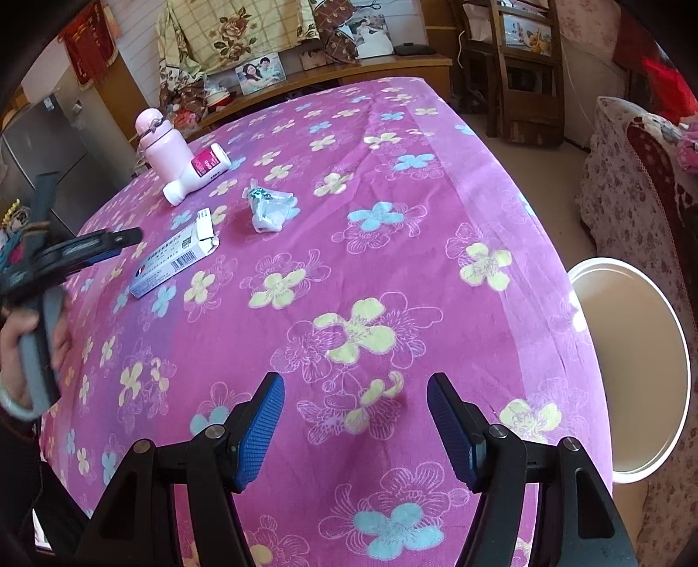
> what depth is the flat white-and-blue carton near (175, 256) at
Roughly is fine.
22 cm
> Judge whether the pink flask near (161, 149) lies more than 50 cm away from the camera. Answer yes or no.
No
> the pink flowered tablecloth near (391, 244) vs the spot at (327, 401), which is further away
The pink flowered tablecloth near (391, 244)
> What depth does the camera see the crumpled pale wrapper near (271, 210) at? Roughly is fine.
21 cm
> Depth-wise, the spot at (406, 207) or the pink label near (201, 172): which comes first?
The spot at (406, 207)
